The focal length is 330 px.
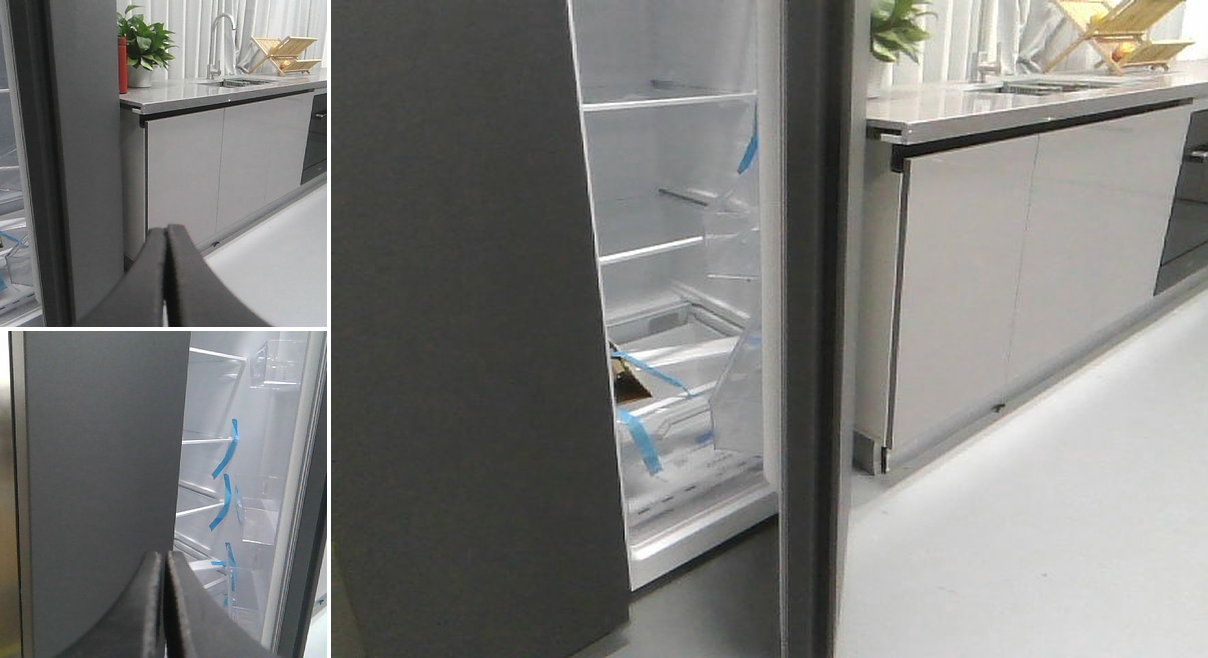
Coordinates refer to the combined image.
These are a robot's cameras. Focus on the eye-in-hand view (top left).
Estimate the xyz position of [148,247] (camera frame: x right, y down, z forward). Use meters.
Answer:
(-0.004, 0.024, 0.097)

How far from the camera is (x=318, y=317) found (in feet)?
4.814

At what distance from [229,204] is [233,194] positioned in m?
0.054

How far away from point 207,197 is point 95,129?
0.828 metres

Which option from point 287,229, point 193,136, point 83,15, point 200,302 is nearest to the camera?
point 200,302

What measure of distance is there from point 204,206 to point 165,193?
11.67 inches

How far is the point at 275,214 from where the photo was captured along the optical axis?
223.4 centimetres

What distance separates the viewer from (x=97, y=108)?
90.1cm

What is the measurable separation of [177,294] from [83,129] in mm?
838

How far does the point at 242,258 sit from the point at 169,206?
2.044ft

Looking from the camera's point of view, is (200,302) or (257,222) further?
(257,222)

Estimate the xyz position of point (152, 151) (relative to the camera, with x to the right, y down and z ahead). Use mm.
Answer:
(-40, -45, 1273)

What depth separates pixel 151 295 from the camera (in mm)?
73

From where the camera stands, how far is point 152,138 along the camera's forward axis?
1250mm

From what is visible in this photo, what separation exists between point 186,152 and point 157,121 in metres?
0.241

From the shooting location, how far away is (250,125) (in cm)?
171.1

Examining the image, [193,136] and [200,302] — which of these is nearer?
[200,302]

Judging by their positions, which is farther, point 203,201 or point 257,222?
point 257,222

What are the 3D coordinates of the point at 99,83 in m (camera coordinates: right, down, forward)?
(-0.171, -0.213, 0.889)

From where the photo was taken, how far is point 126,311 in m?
0.067

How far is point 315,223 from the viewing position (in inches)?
85.36

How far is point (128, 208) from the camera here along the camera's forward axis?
1.328m

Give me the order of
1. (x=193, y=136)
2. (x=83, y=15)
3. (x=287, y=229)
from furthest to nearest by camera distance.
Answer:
(x=287, y=229), (x=193, y=136), (x=83, y=15)
